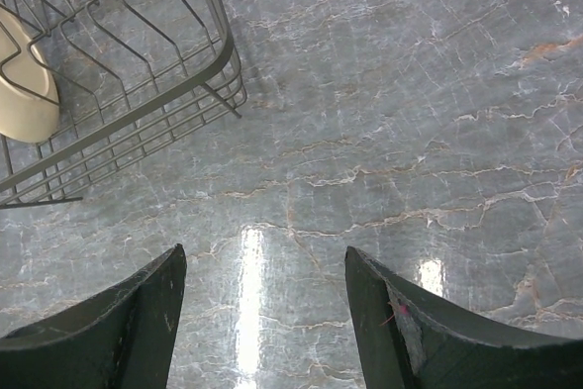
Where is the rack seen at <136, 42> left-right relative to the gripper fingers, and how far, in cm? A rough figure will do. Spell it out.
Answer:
left by thirteen centimetres
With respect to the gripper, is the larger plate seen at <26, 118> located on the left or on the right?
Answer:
left
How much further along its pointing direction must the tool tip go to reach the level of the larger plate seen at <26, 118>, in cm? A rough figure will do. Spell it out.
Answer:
eighteen centimetres
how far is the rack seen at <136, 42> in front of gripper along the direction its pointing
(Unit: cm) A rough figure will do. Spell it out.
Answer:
twenty-eight centimetres
